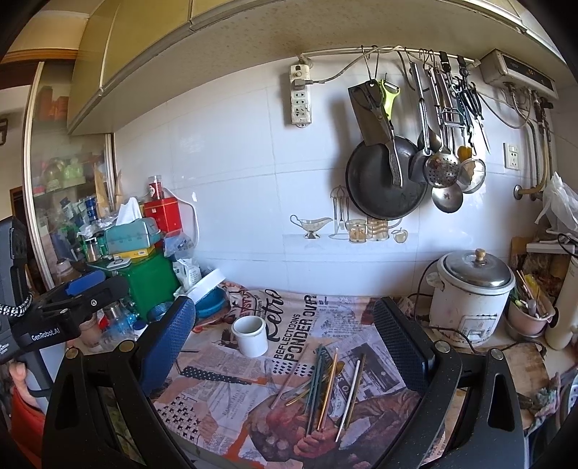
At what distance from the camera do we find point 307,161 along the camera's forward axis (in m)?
0.632

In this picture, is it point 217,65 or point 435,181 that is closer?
point 435,181

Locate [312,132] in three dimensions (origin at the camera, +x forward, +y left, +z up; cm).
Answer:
(60.0, -8.7, 31.1)

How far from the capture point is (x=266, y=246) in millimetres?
763

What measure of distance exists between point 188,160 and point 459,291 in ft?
3.129

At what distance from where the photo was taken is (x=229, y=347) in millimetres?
594

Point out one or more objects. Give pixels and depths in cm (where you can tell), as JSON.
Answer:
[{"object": "white rice cooker", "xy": [471, 292]}, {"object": "blue bowl", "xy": [207, 303], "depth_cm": 73.2}, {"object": "pan", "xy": [384, 180], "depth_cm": 51.3}, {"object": "pink utensil pot", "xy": [529, 318]}]

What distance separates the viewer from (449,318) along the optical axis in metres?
0.429

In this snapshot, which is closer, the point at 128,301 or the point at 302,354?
the point at 302,354

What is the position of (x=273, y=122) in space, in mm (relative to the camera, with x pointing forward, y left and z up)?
(623, 30, 357)

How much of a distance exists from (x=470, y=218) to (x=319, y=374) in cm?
64.7

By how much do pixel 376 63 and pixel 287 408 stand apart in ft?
3.047

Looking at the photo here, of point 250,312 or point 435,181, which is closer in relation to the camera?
point 435,181

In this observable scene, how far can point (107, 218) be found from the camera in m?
0.724

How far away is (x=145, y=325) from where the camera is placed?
0.571 m

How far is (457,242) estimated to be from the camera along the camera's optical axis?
21.93 inches

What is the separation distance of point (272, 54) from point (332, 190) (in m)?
0.468

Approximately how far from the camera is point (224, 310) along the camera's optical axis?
0.745 meters
